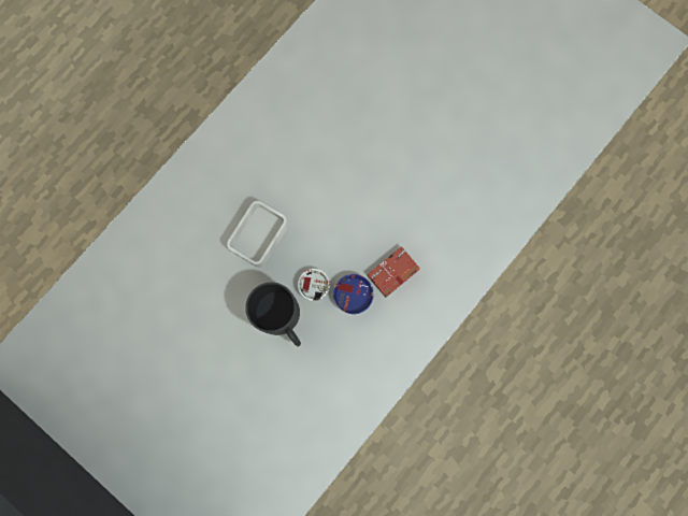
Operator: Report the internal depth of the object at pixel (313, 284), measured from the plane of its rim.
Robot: Around 1.8 cm.
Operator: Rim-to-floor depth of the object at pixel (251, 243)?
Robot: Around 2.9 cm.
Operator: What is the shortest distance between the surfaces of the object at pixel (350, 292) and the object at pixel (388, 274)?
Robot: Around 0.7 cm.
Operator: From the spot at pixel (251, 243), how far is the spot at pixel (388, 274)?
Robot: Around 24.7 cm.
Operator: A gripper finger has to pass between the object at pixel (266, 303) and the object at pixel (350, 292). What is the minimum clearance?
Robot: Around 6.0 cm.
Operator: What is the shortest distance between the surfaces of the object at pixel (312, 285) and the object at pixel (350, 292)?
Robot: Around 0.8 cm.
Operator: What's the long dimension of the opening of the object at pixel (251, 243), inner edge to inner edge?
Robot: Around 8.9 cm.
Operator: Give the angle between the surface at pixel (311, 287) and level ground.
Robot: Around 0 degrees.
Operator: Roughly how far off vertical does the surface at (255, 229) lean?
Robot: Around 90 degrees.
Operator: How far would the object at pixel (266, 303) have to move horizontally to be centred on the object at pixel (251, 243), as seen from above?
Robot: Around 13.9 cm.
